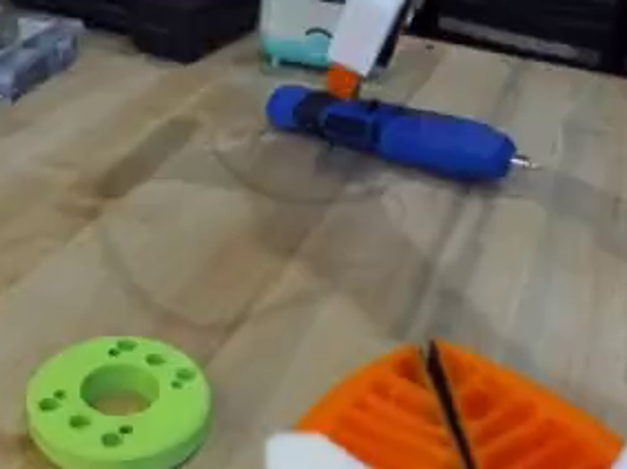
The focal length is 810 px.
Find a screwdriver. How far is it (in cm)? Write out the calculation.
Pixel: (448, 147)
Edge pixels: (271, 97), (530, 167)
Size in pixels = sqrt((530 - 271)**2 + (167 - 97)**2) = 268 px
True size ~ 22.5 cm
Distance = focal length * true size / size in pixels = 810 * 22.5 / 268 = 68.0 cm
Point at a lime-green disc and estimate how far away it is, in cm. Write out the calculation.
Pixel: (118, 392)
Edge pixels: (27, 409), (209, 409)
Size in pixels = 209 - 27 = 182 px
True size ~ 8.5 cm
Distance = focal length * true size / size in pixels = 810 * 8.5 / 182 = 37.8 cm
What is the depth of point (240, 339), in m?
0.462
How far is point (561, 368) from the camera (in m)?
0.461
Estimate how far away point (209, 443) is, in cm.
39.4
